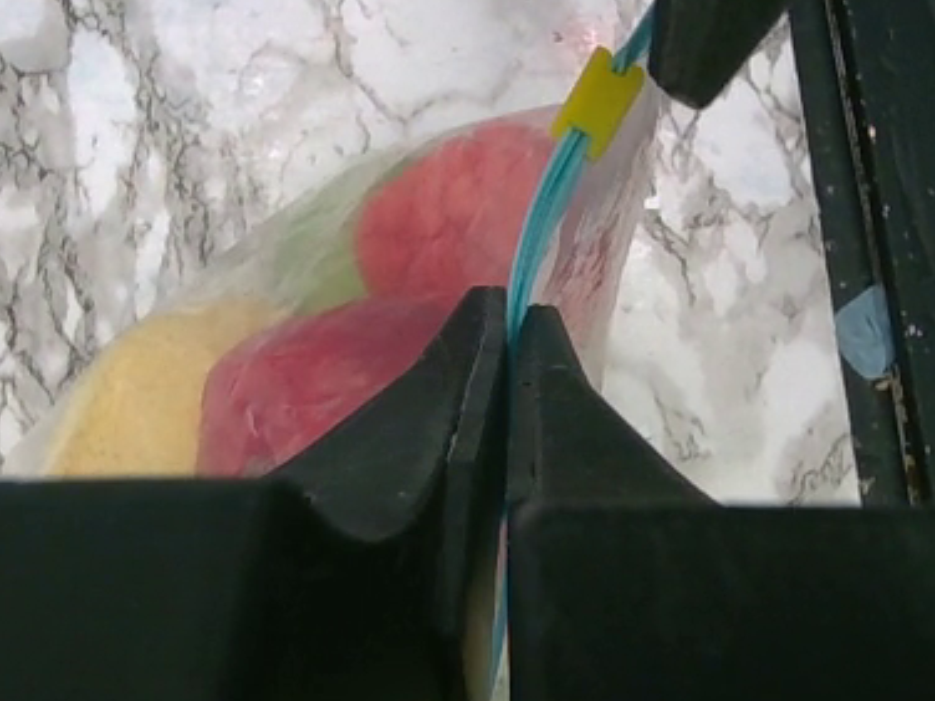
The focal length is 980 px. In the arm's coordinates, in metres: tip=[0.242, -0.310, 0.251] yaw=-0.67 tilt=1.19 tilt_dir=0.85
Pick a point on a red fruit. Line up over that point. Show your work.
Red fruit: pixel (302, 376)
Going straight down, the gripper lands at: (451, 447)
Gap right in the image ≈ -0.036 m
Gap up in the image ≈ 0.000 m
Image right, in the arm's axes = (cos(yaw), sin(yaw)) = (cos(-0.67), sin(-0.67)) = (0.784, -0.621)
Image up, in the arm's axes = (-sin(yaw), cos(yaw)) = (0.621, 0.784)
Move = gap right · image right + gap up · image up = -0.036 · (0.784, -0.621) + 0.000 · (0.621, 0.784) = (-0.028, 0.022) m
New position = tip + move = (0.242, -0.310) + (-0.028, 0.022) = (0.214, -0.288) m
Distance to move = √((-0.028)² + 0.022²) = 0.036 m
Already lined up (within 0.02 m)? 0.036 ≥ 0.02, so no
